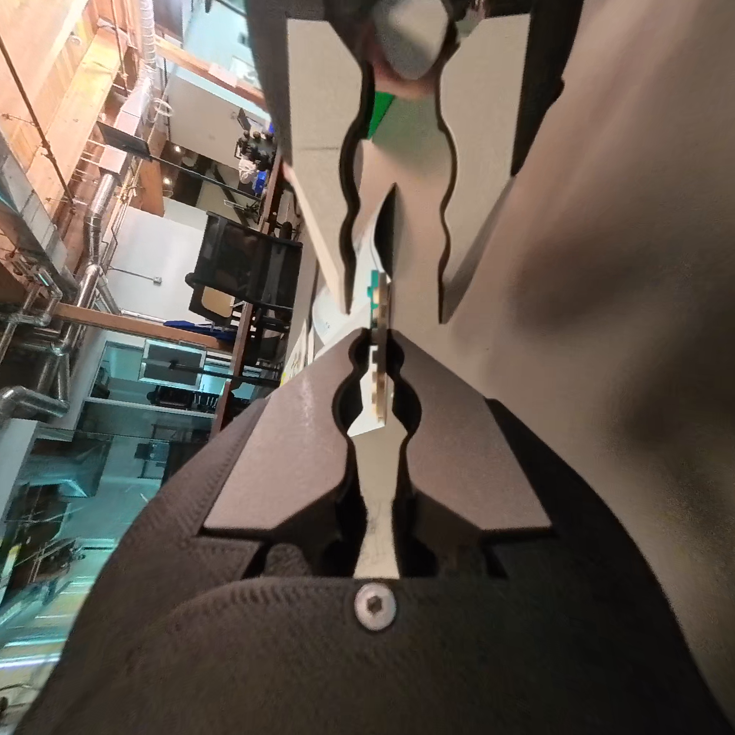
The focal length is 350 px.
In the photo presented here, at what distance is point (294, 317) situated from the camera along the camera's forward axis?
71.9 centimetres

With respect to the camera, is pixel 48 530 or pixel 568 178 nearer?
pixel 568 178

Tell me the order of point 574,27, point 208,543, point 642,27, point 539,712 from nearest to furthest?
point 539,712
point 208,543
point 574,27
point 642,27

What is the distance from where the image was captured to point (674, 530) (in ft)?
0.311

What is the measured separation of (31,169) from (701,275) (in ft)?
20.792

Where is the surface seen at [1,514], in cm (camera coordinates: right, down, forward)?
(-376.1, 152.6, 375.9)

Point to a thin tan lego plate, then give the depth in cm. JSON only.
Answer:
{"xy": [380, 357], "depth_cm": 12.5}

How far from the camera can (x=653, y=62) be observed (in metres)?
0.128

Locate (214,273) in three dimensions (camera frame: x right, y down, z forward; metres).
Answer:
(-0.845, -0.522, 1.996)

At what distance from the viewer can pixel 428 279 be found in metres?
0.249

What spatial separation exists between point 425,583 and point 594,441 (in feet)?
0.322

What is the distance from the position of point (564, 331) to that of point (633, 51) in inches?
4.52

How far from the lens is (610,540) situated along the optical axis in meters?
0.061

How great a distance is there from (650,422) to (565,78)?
0.559 feet

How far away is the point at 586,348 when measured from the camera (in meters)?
0.130

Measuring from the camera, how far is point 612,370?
119 mm

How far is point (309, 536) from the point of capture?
2.64 inches

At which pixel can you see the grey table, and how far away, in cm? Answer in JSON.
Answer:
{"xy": [617, 402], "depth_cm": 11.5}

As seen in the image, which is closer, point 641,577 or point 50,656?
point 641,577
